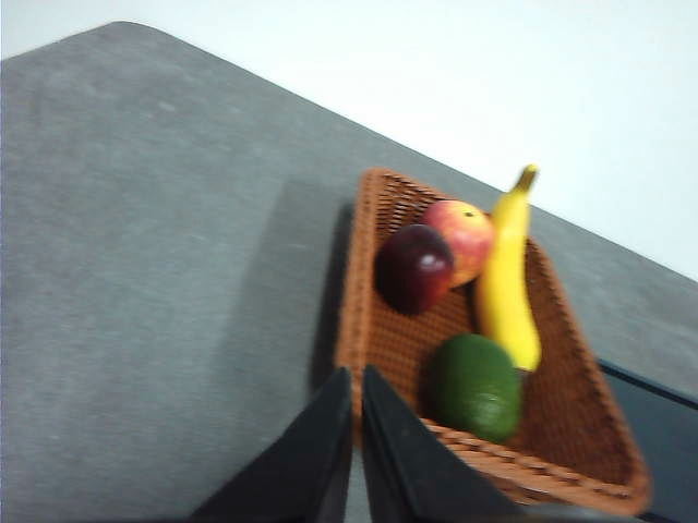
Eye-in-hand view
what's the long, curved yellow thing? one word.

banana

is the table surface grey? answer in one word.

yes

I want the one farther from the camera, the dark red-purple round fruit near (414,268) or the spot at (570,206). Tell me briefly.

The spot at (570,206) is further.

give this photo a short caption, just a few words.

fruit in a brown basket

Straight-line distance, the red apple near (461,234) to the brown woven wicker basket near (567,436)? Tell me briefly.

approx 0.164 meters

